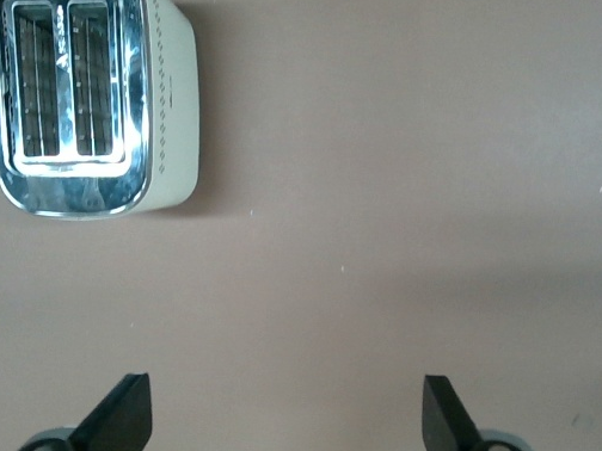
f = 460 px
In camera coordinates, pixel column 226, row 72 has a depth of 58.8 cm.
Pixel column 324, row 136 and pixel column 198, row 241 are 21.0 cm apart.
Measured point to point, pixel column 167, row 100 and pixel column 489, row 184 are 38.9 cm apart.
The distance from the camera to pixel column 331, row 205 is 58.8 cm.
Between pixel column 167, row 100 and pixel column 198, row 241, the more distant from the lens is pixel column 198, row 241.
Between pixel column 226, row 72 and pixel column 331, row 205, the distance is 21.5 cm.
